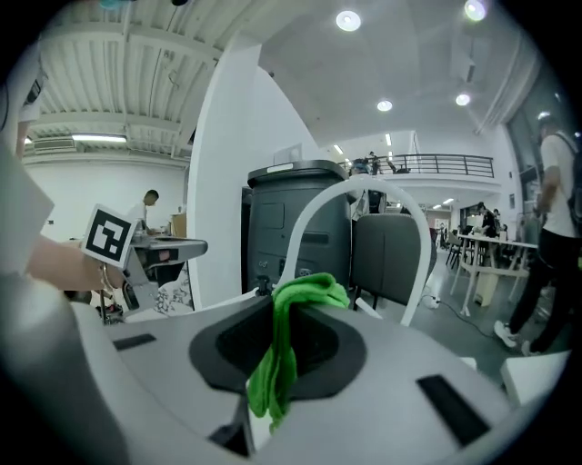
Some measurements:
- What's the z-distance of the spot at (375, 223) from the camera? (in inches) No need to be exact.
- 22 in
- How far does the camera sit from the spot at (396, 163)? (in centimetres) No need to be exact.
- 410 cm
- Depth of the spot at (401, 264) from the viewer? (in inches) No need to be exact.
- 19 in
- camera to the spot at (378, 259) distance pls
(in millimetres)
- 565 mm
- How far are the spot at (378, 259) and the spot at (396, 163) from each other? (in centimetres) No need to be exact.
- 594 cm
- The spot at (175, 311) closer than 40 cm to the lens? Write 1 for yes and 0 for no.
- 0
